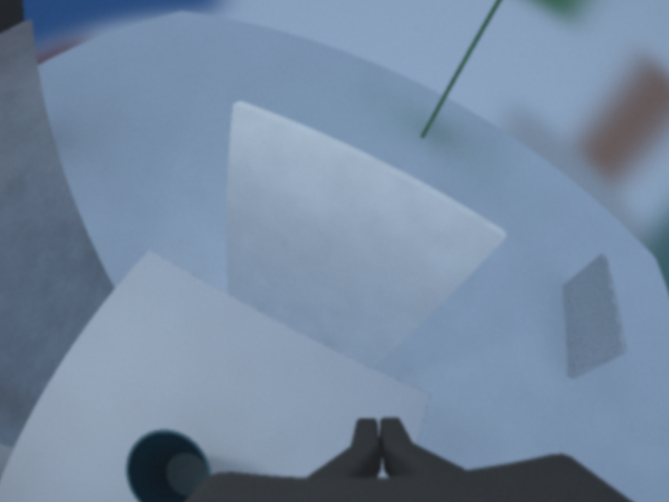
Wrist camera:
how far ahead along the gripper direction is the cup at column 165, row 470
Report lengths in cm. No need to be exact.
18 centimeters or so.
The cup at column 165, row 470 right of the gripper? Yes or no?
no
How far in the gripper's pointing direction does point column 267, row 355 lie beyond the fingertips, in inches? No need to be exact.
Point column 267, row 355 is 12 inches ahead.
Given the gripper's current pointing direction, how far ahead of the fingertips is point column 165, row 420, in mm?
218 millimeters ahead.
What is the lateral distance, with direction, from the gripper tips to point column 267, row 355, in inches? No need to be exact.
Maybe 6 inches left.
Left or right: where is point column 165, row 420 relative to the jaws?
Left, as far as I can tell.
